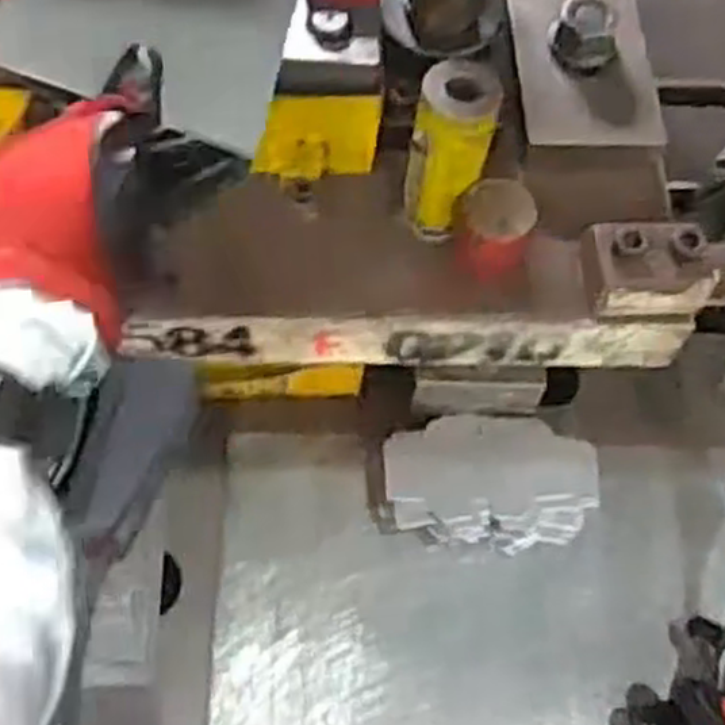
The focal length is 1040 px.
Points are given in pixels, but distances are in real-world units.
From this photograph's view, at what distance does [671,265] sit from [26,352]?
0.338 meters

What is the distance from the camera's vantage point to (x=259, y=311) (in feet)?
1.937

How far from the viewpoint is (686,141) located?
823 mm

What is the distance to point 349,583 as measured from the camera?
62.9 cm

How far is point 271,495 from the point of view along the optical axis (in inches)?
25.24

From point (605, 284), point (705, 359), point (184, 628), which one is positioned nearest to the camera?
point (605, 284)

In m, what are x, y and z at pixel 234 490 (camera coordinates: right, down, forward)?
(-0.079, 0.078, 0.641)

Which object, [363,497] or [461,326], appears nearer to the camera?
[461,326]

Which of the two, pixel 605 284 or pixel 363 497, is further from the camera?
pixel 363 497

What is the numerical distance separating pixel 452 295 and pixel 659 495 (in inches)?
7.95

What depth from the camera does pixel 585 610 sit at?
641mm

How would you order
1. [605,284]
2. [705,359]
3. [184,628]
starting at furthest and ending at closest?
[705,359] → [184,628] → [605,284]

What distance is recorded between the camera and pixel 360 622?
0.620 meters

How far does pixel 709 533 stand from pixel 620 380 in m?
0.114

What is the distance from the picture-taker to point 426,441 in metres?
0.632

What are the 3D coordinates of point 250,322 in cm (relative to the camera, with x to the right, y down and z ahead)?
(-6.2, -2.2, 57.1)

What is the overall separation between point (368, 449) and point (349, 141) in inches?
7.76

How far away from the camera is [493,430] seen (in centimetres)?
63.8

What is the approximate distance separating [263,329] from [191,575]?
157 millimetres

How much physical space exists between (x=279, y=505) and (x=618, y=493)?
21.6 cm

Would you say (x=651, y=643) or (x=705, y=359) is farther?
(x=705, y=359)

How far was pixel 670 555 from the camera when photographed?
0.656 meters

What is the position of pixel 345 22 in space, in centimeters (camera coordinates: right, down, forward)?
(-0.9, -17.8, 53.5)
